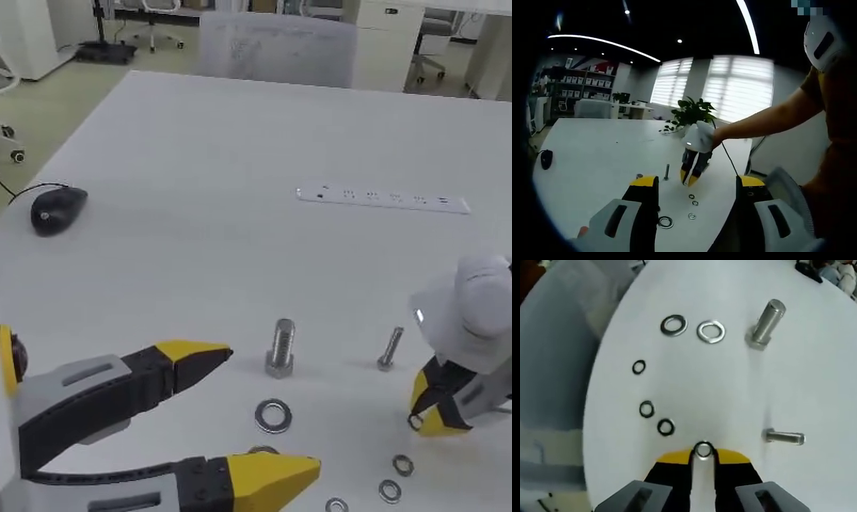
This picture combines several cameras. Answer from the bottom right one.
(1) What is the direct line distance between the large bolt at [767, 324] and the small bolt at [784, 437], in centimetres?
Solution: 11.0 centimetres
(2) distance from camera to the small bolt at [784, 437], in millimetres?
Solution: 95 millimetres
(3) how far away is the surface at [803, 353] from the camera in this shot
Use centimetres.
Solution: 15.0 centimetres
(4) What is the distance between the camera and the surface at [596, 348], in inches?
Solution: 7.7 inches
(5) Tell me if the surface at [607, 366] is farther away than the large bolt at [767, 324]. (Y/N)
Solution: Y
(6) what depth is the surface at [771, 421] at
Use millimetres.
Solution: 134 millimetres
